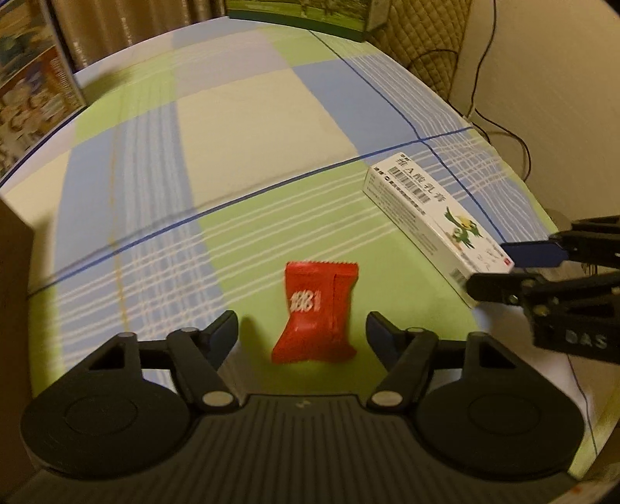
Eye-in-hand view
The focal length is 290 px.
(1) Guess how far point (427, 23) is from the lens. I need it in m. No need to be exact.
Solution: 0.52
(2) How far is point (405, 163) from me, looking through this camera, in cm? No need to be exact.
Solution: 20
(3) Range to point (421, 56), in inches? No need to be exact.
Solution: 24
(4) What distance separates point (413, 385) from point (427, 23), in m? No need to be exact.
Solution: 0.80
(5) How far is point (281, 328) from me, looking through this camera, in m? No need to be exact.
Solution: 0.17
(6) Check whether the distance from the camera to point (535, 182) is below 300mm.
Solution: no
